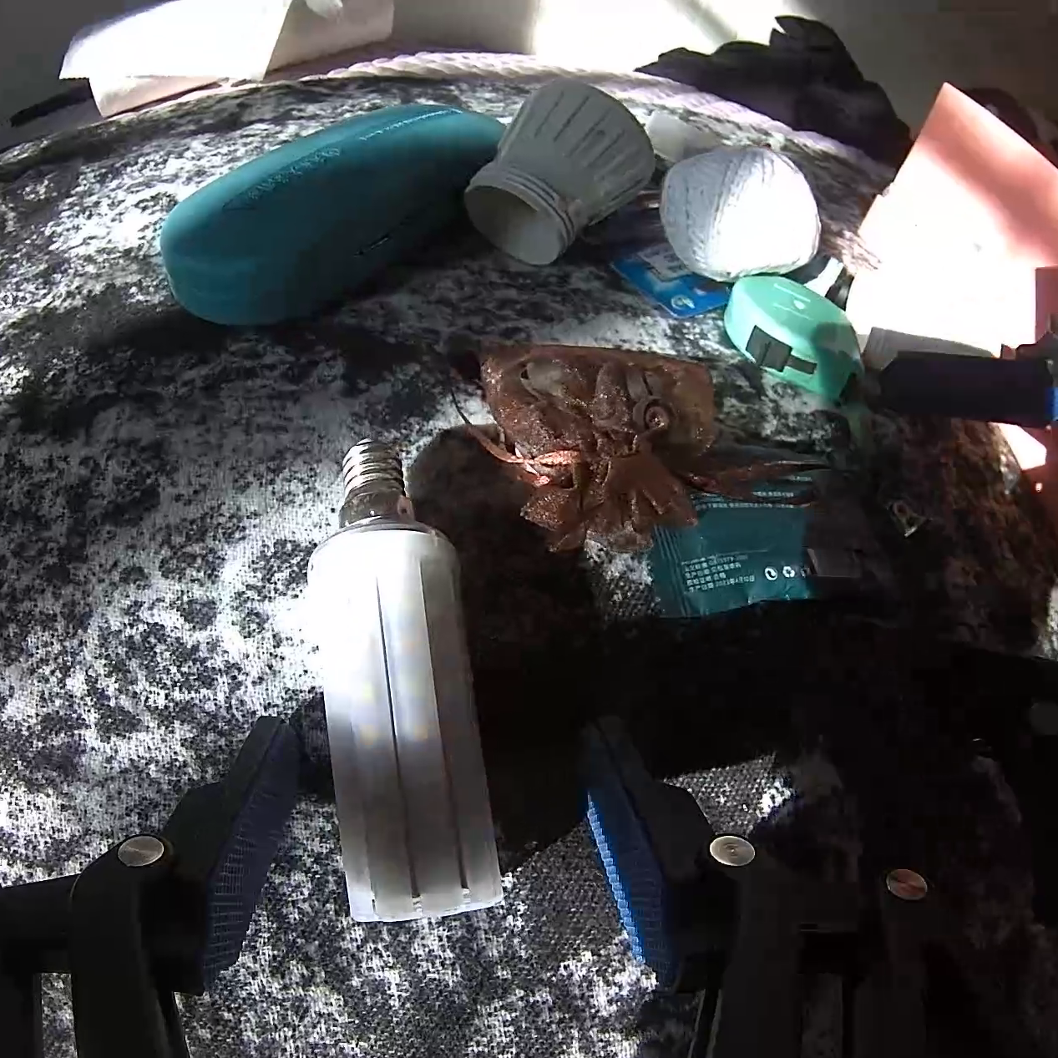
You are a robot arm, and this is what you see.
check: width of the bulb < 5.6 centimeters? Yes or no? -> Yes
What's the camera's distance to the teal case at (283, 235)? Report lengths in cm. Digits only. -> 15
What depth does the camera see the bulb at? Report lengths in cm. Digits only. -> 9
